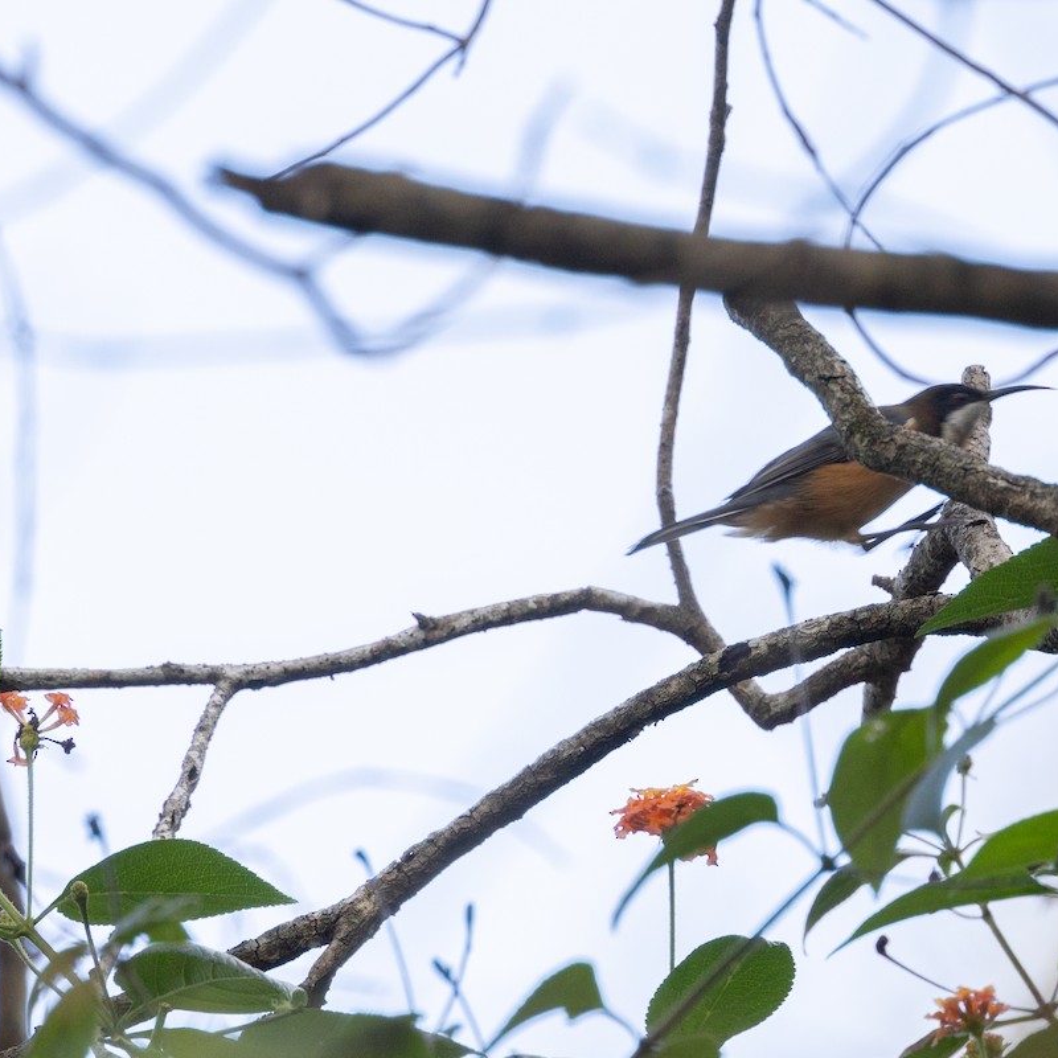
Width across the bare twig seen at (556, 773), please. 1.3cm
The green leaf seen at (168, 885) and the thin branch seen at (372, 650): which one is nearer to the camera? the green leaf
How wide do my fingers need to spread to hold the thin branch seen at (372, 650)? 0.7cm
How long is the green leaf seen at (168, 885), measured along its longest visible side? 6.7cm
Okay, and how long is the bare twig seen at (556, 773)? 26.5cm
